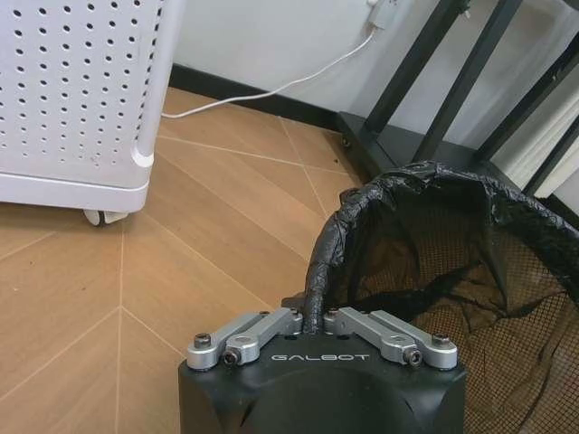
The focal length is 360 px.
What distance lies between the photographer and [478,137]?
4.398 ft

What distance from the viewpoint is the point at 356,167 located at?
1.011m

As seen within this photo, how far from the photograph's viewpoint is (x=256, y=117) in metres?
0.979

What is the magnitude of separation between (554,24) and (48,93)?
1.356 metres

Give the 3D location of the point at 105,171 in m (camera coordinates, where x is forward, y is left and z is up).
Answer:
(0.422, 0.220, 0.062)

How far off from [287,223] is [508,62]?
97.6 cm

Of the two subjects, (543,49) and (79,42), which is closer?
(79,42)

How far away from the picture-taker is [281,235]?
671 millimetres

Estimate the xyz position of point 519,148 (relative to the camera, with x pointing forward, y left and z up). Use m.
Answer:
(1.241, -0.810, 0.263)

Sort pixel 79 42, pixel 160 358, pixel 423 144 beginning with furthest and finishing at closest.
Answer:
pixel 423 144 > pixel 160 358 > pixel 79 42

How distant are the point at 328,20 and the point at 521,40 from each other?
0.649m

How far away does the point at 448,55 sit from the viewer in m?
1.051

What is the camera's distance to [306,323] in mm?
172

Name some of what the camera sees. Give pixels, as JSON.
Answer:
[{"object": "white cable", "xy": [255, 97]}, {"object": "trash bin", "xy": [425, 262]}]

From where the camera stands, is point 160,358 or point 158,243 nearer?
point 160,358

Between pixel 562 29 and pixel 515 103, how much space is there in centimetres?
25.0

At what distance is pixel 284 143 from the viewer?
93.9 cm

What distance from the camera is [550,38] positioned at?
110.3 cm
